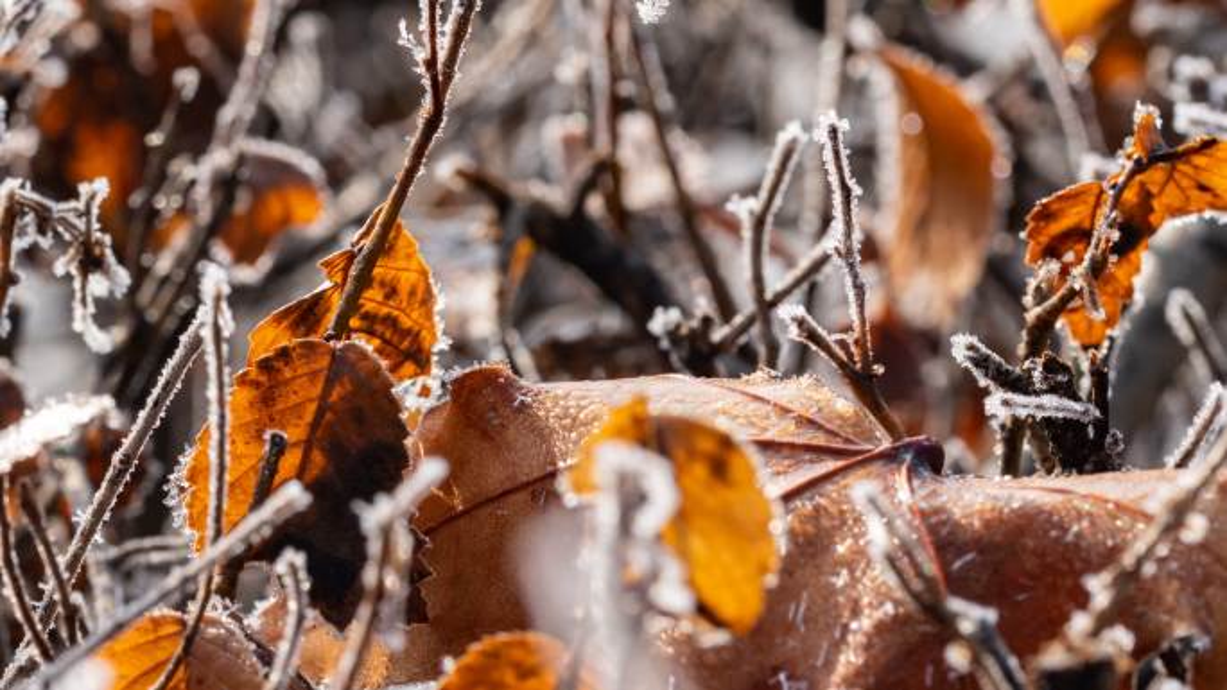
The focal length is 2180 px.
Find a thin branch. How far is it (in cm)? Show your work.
Position in the image: (214, 447)
Edge pixels: (164, 687), (221, 267)
Size in pixels = sqrt((221 - 164)^2 + (687 - 267)^2) = 424 px
Actual size: about 4.4 cm
Distance from the camera = focal length * actual size / size in pixels = 2180 * 4.4 / 424 = 22.6 cm
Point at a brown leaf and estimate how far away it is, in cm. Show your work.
Position in the image: (530, 461)
Edge pixels: (426, 536), (809, 379)
Size in pixels = sqrt((809 - 426)^2 + (536 - 379)^2) = 414 px
Actual size: about 4.8 cm
Distance from the camera = focal length * actual size / size in pixels = 2180 * 4.8 / 414 = 25.3 cm
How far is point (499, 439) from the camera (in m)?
0.255
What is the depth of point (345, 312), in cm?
26.4
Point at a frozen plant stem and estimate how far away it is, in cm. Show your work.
Position in the image: (1066, 296)
Edge pixels: (1001, 472), (1134, 156)
Size in pixels = sqrt((1134 - 1001)^2 + (472 - 156)^2) = 343 px
Actual size: about 4.1 cm
Distance from the camera = focal length * actual size / size in pixels = 2180 * 4.1 / 343 = 26.1 cm
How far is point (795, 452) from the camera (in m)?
0.244
